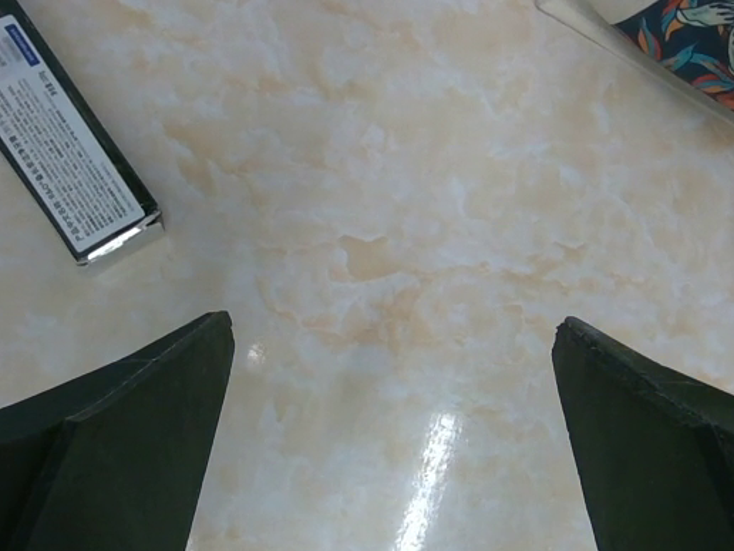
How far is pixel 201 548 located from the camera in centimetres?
30.4

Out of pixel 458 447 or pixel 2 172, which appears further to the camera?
pixel 458 447

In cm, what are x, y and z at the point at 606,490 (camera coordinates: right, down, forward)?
(4.8, 4.3, 11.1)

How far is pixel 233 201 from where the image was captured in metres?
0.331

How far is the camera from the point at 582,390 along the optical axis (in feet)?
0.409

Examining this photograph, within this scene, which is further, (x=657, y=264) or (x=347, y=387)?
(x=657, y=264)

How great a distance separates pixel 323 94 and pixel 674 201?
275 millimetres

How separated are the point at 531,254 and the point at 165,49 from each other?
266 millimetres

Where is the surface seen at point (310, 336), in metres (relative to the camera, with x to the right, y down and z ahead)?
(-0.033, 0.036, 0.332)

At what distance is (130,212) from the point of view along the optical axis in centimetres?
27.6

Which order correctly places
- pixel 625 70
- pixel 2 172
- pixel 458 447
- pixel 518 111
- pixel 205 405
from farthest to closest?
1. pixel 625 70
2. pixel 518 111
3. pixel 458 447
4. pixel 2 172
5. pixel 205 405

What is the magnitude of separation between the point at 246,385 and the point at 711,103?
41.6 centimetres

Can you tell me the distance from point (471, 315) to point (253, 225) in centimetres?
14.8

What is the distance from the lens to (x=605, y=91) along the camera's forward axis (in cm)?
40.9

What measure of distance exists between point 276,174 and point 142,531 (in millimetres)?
261

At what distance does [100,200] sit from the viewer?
0.274m

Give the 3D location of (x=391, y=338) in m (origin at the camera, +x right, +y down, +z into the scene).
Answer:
(0.015, 0.038, 0.344)

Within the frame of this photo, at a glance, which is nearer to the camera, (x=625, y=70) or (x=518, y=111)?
(x=518, y=111)

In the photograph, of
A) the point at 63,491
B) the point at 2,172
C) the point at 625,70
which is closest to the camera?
the point at 63,491

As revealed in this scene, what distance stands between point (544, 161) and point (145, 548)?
1.163 feet

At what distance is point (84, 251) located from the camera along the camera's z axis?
27.0 cm

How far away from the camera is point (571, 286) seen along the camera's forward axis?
380mm

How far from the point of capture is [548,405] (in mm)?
364
